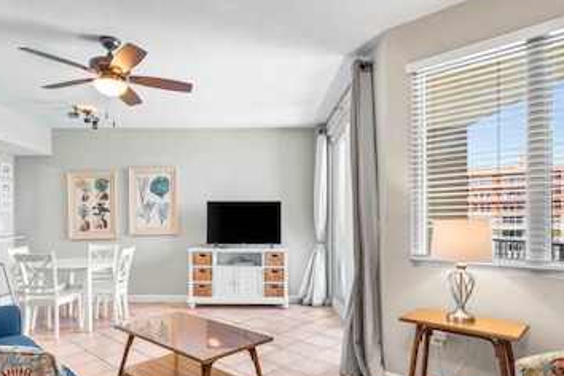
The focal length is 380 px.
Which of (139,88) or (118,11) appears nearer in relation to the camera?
(118,11)

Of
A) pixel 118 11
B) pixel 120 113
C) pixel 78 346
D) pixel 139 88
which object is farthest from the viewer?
pixel 120 113

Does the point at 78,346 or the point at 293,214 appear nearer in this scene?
the point at 78,346

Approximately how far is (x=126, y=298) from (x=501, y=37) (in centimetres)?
491

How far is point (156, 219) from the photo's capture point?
5560mm

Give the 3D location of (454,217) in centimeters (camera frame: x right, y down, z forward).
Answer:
(117, 22, 266)

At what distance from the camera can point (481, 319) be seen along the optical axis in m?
2.29

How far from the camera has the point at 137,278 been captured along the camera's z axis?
546cm

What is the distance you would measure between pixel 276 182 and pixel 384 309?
315 cm

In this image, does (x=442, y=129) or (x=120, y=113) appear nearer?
(x=442, y=129)

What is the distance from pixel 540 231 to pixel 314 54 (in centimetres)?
214

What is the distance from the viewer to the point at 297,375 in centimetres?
289

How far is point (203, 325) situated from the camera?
104 inches

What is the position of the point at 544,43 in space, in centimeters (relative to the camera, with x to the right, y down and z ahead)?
(152, -82, 241)

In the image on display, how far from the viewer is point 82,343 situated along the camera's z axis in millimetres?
3496

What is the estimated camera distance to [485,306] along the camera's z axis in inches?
94.8

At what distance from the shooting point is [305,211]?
5630mm

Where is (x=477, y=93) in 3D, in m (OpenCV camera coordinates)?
(1.26, -0.60, 2.65)

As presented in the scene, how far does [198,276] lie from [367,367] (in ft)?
9.82

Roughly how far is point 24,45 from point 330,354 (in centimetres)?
365

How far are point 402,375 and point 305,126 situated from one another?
3.76 m

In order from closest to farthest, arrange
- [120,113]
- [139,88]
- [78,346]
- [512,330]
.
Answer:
[512,330]
[78,346]
[139,88]
[120,113]

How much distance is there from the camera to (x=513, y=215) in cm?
243
